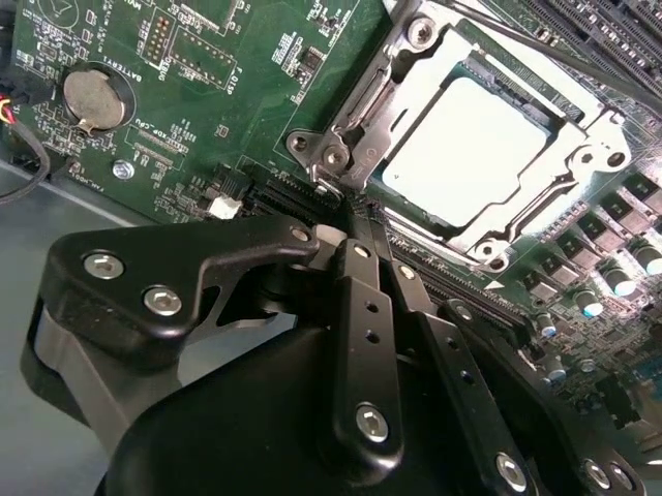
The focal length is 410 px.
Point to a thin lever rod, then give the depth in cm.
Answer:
[537,42], 12.0 cm

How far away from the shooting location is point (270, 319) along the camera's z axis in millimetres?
112

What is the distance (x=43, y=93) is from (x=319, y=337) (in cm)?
12.9

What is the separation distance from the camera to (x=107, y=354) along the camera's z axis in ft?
0.221

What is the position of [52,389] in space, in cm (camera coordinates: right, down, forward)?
(-5.2, 2.7, 7.7)

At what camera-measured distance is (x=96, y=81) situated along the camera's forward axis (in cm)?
13.2

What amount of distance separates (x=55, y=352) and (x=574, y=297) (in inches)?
7.37

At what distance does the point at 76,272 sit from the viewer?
66mm

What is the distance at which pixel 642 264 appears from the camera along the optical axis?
157 mm

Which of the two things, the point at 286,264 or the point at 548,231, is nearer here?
the point at 286,264

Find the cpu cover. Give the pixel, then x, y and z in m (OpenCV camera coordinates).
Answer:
(596, 145), at (0.087, -0.033, 0.133)

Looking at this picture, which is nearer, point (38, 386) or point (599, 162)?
point (38, 386)

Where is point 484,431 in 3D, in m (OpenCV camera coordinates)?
(0.027, 0.032, 0.070)

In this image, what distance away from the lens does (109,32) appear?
12.8 centimetres

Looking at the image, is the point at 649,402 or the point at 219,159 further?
the point at 649,402

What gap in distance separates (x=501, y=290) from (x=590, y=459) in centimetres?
10.4

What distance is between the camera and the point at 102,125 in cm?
14.1

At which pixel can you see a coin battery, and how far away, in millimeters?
(90, 94), 135 millimeters

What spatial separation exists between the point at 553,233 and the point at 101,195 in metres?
0.179

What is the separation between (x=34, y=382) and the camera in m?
0.078
